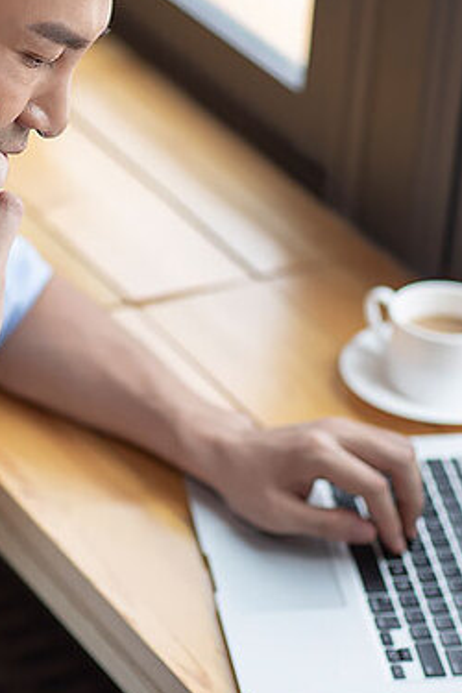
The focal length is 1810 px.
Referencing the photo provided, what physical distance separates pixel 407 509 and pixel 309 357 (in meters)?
0.30

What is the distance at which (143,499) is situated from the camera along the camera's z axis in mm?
1461

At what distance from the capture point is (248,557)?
1.39m

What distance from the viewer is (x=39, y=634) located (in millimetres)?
1914

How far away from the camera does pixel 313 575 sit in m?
1.37

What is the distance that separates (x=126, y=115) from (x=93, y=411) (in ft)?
2.04

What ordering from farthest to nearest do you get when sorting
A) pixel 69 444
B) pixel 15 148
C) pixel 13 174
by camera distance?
1. pixel 13 174
2. pixel 69 444
3. pixel 15 148

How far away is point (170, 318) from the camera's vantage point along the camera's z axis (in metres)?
1.70

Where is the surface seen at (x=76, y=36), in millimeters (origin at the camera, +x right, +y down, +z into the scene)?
(-102, -206, 1200)

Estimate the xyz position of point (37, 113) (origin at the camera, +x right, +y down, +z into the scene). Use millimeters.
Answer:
(-132, -159, 1232)

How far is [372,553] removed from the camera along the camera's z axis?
139 cm

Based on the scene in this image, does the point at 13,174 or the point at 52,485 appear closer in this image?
the point at 52,485

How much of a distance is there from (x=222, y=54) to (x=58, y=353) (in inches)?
24.5

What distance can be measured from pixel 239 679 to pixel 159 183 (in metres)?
0.78

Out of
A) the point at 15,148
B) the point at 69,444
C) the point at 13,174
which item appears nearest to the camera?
the point at 15,148

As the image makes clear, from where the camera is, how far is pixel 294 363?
65.1 inches

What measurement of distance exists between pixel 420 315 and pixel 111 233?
0.37m

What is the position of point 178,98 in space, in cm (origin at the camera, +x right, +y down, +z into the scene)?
(-6, -29, 210)

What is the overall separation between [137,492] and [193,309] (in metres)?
0.30

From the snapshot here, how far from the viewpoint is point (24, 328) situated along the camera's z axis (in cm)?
155

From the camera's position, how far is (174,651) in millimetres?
1297

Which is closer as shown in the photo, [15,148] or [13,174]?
[15,148]

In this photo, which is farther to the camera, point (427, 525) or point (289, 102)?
point (289, 102)
